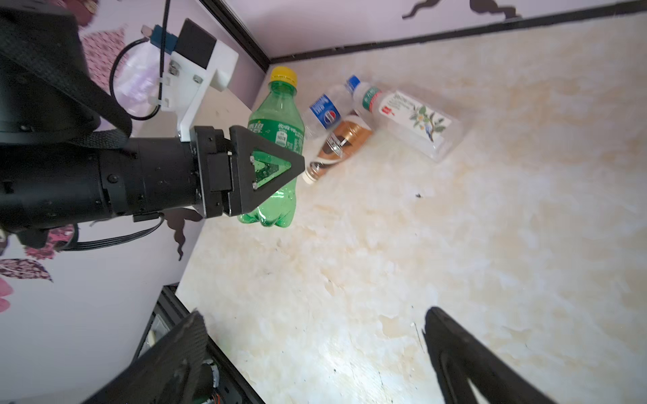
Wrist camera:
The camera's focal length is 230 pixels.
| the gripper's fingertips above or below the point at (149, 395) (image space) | above |
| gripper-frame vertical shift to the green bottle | 4.3 cm up |
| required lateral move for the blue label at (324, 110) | right |
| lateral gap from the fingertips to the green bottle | 3.7 cm to the left |
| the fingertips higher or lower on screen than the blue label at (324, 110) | lower |
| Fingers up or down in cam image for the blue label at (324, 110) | up |
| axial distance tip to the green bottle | 18.0 cm |
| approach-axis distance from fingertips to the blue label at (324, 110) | 43.0 cm |
